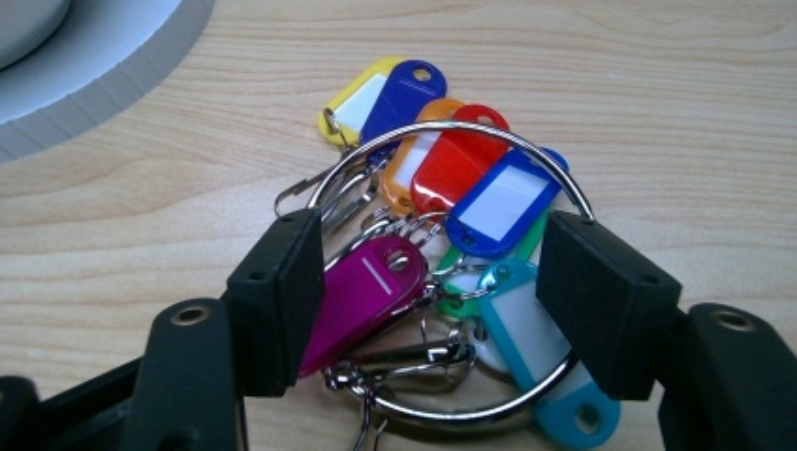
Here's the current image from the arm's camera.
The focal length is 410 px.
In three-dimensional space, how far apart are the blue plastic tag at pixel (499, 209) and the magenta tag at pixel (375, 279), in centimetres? As the crow flies, the blue plastic tag at pixel (499, 209) to the magenta tag at pixel (375, 279) is 4.2cm.
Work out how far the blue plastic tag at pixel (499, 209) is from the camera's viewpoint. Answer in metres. The blue plastic tag at pixel (499, 209) sits 0.117m from the camera.
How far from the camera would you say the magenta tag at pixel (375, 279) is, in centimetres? Along the camera's viewing axis, the magenta tag at pixel (375, 279) is 10.4cm out.
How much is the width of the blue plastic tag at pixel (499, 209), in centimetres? Edge to edge, the blue plastic tag at pixel (499, 209) spans 1.9cm.
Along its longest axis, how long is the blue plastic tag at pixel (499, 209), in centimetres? The length of the blue plastic tag at pixel (499, 209) is about 3.0cm.
